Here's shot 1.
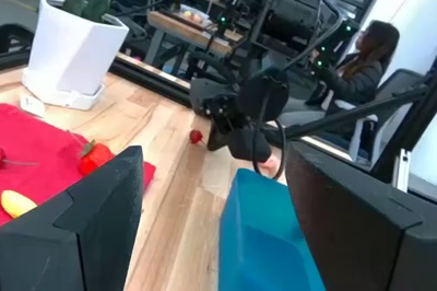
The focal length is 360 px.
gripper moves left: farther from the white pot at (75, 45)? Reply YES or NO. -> NO.
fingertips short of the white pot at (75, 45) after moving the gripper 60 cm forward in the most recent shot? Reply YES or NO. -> NO.
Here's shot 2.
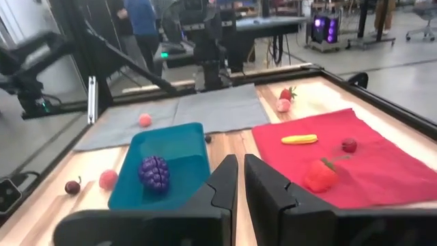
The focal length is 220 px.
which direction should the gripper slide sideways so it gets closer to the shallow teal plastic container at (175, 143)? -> Left.
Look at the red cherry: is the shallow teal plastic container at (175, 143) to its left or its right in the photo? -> Left.
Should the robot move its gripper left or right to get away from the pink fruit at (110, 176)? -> Right.
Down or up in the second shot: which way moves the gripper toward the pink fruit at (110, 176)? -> Down.
